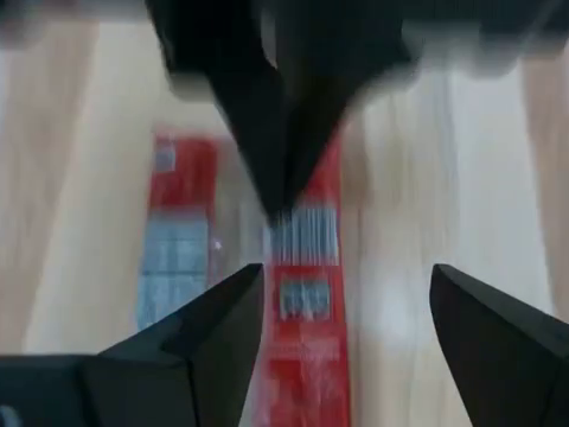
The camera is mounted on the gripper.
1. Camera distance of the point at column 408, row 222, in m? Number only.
0.203
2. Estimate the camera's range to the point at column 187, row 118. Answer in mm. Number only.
226
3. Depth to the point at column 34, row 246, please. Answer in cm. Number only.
20.9
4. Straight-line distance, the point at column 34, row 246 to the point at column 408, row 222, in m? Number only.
0.198
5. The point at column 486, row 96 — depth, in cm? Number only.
22.1
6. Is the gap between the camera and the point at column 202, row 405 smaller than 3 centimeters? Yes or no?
no
